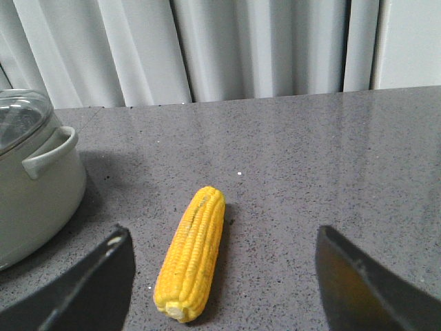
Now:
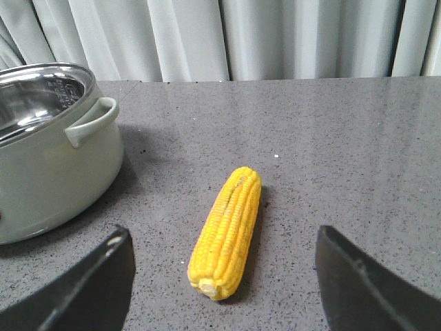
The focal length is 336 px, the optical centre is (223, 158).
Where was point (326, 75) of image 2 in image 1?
[284, 93]
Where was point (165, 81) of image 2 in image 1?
[127, 105]
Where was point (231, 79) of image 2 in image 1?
[193, 101]
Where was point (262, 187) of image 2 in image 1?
[227, 205]
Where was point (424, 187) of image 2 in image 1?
[377, 194]
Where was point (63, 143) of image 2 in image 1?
[21, 175]
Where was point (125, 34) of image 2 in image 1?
[84, 62]
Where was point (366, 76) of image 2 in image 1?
[320, 92]
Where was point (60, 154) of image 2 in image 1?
[17, 186]
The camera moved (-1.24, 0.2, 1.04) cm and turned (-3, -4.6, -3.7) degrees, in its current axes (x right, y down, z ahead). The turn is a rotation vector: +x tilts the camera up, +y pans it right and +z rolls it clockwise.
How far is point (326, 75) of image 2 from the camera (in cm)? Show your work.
In image 1: (284, 93)
Lens distortion: small
With the camera's turn undone = (284, 93) rotated by (3, 4.6, 3.7) degrees = (318, 78)
Disparity in x = 318 − 326 = -8 px, too small to triangulate
Depth by eye ≈ 67.7 cm
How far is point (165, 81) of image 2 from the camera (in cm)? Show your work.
In image 1: (127, 105)
Lens distortion: small
With the camera's turn undone = (127, 105) rotated by (3, 4.6, 3.7) degrees = (159, 83)
Disparity in x = 159 − 165 = -6 px, too small to triangulate
Depth by eye ≈ 74.9 cm
